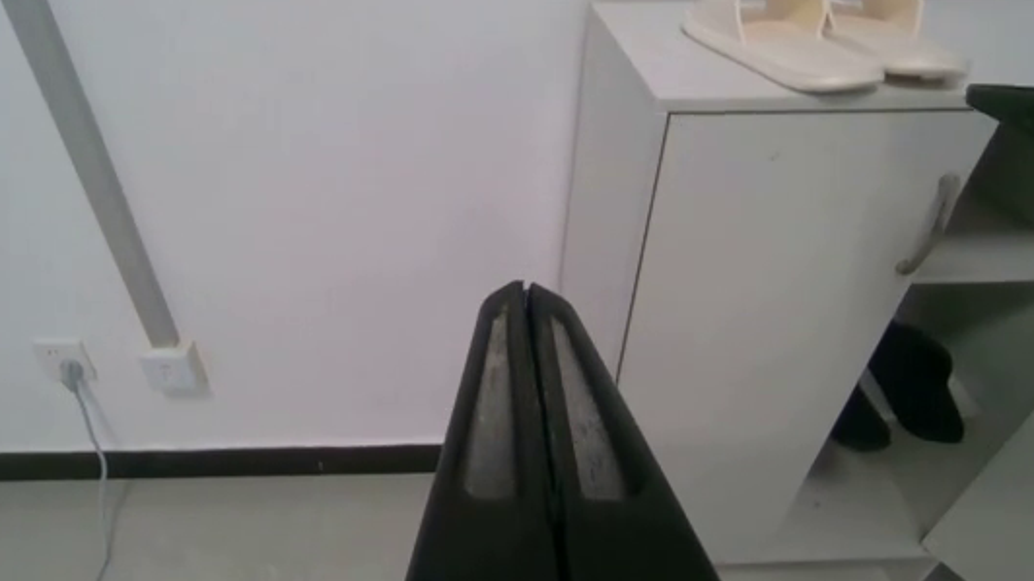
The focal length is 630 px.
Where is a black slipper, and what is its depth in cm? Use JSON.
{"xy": [910, 364], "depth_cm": 63.2}
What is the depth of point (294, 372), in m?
0.77
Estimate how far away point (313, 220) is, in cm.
64.8
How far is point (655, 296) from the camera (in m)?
0.44
